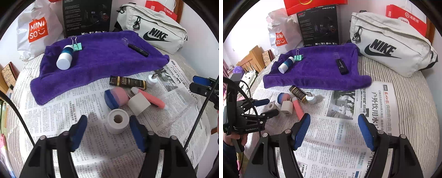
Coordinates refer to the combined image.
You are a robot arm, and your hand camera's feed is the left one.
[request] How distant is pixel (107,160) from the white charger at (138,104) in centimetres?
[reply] 9.6 centimeters
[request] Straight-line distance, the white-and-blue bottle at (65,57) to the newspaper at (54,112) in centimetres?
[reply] 12.2 centimeters
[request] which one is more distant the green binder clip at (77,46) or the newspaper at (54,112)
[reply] the green binder clip
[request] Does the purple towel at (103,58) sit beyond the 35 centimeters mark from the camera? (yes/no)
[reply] no
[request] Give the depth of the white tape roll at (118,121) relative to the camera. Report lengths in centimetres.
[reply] 11.1 centimeters
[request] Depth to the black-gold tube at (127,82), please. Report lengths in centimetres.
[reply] 16.3 centimeters
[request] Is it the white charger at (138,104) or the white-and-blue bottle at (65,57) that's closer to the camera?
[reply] the white charger
